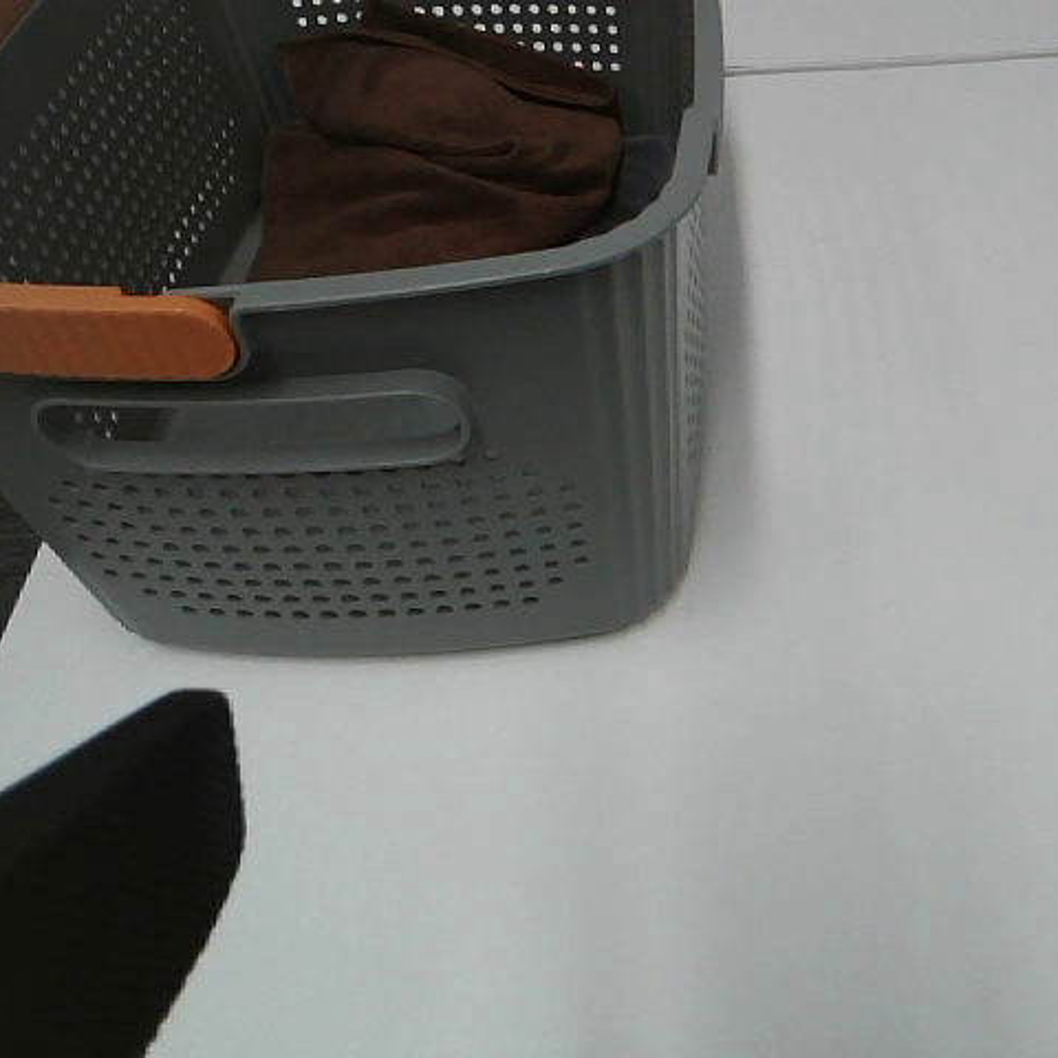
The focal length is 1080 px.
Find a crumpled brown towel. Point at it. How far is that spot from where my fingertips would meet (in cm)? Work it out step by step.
Where the fingertips would meet: pixel (678, 766), depth ≈ 12.1 cm
Crumpled brown towel: pixel (439, 144), depth ≈ 49.5 cm
Forward = object depth - fingertip depth = 49.5 - 12.1 = 37.4 cm
Right of the fingertips ≈ -10.8 cm
Down from the fingertips ≈ -18.4 cm
Straight-line distance = √(forward² + right² + down²) = √(37.4² + (-10.8)² + (-18.4)²) = 43.1 cm
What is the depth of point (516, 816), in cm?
35.0
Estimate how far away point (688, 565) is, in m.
0.405
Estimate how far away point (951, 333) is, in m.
0.473
